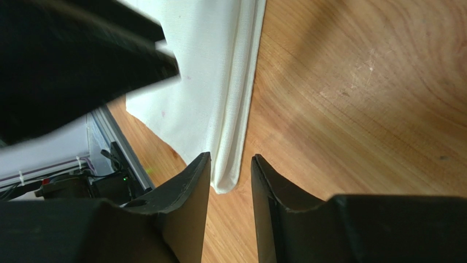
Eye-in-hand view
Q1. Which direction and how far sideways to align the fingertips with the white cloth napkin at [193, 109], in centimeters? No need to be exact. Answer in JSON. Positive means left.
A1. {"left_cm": 4}

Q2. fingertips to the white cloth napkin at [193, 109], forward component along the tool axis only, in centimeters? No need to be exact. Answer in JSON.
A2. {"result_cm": 10}

